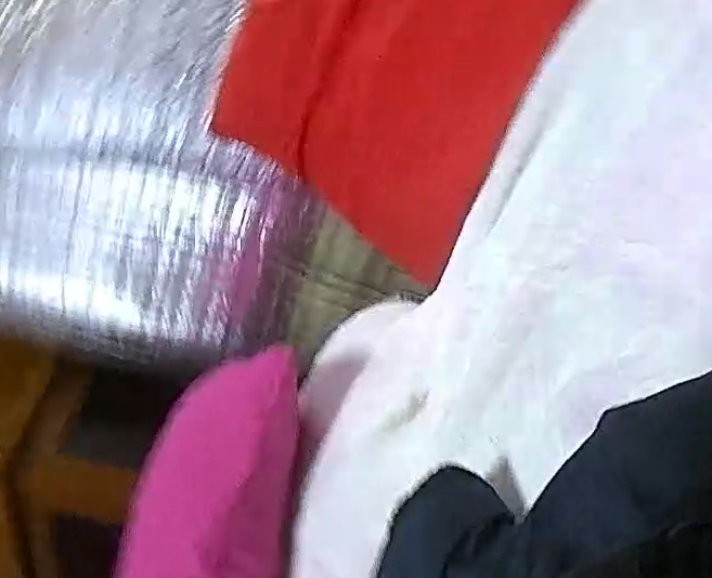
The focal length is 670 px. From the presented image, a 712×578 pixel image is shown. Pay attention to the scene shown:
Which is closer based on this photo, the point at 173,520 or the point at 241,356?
the point at 173,520

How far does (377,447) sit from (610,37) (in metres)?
0.302

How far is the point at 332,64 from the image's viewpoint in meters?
0.607

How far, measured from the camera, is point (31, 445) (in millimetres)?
870

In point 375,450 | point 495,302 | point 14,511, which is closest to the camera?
point 495,302

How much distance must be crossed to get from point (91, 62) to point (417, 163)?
17.94 inches

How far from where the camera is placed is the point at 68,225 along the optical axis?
0.850 metres

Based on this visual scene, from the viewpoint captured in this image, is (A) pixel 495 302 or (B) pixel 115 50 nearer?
(A) pixel 495 302

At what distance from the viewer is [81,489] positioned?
84.8 centimetres

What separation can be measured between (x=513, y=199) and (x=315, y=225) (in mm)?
471

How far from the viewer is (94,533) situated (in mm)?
873

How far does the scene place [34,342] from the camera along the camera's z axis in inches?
37.22

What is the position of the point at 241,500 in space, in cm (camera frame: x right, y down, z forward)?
(-8.1, 13.9, 43.1)

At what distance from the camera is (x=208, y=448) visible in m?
0.455

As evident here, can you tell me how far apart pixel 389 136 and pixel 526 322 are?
288mm

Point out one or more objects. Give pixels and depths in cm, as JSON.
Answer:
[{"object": "red cloth", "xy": [404, 33], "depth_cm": 53.4}, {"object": "silver foil sheet", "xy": [133, 54], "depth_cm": 73.0}]

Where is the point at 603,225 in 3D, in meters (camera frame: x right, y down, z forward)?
(0.104, -0.030, 0.273)

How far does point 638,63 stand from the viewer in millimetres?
288
